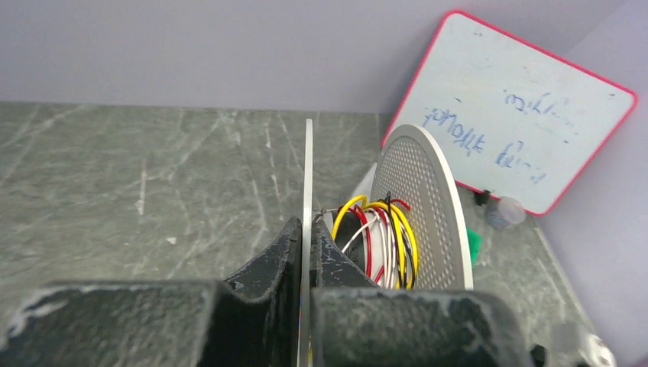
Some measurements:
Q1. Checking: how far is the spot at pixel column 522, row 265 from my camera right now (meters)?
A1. Roughly 0.70m

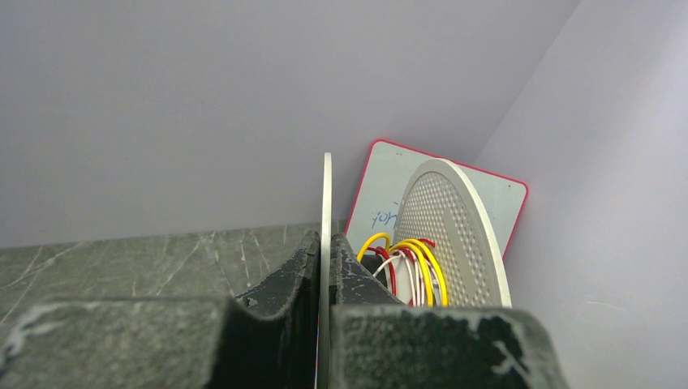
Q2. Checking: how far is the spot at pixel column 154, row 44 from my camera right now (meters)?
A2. Roughly 0.54m

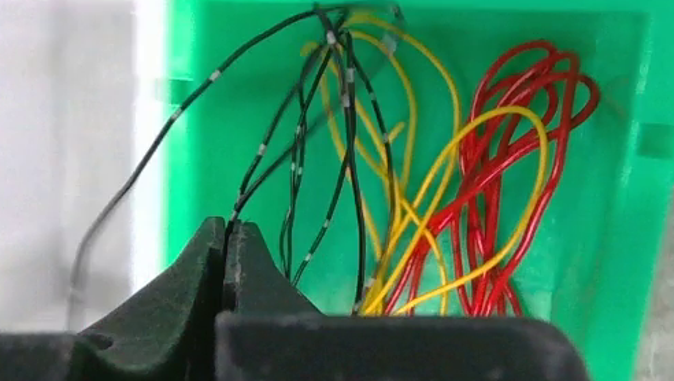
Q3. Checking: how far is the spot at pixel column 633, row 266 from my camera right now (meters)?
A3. Roughly 0.14m

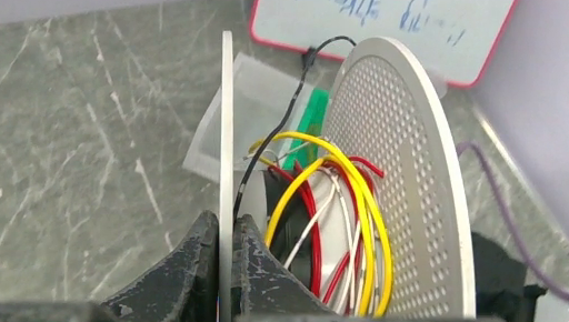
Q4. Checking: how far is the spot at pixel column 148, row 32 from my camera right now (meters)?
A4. Roughly 0.76m

